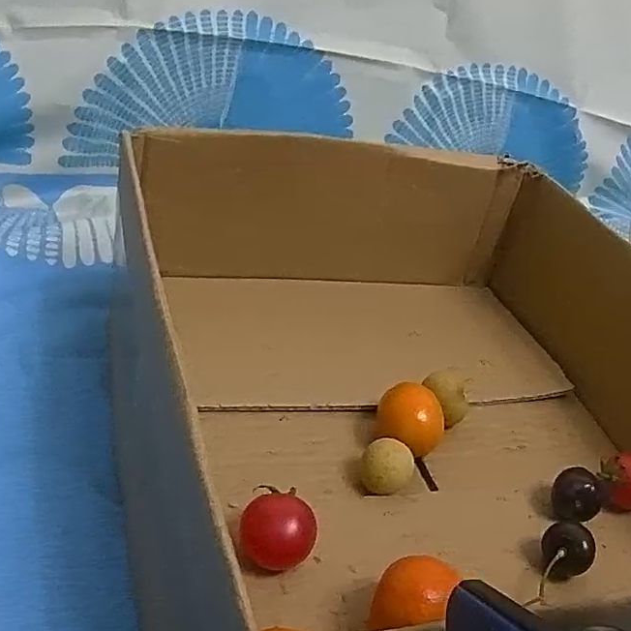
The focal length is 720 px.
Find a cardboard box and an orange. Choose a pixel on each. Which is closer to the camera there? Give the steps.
Cardboard box: at (293, 278), depth ≈ 48.7 cm
Orange: at (411, 417), depth ≈ 35.6 cm
Comparison: 35.6 < 48.7
Closer to the camera: orange
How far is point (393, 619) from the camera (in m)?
0.264
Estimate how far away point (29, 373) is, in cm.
42.6
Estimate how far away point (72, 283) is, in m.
0.500
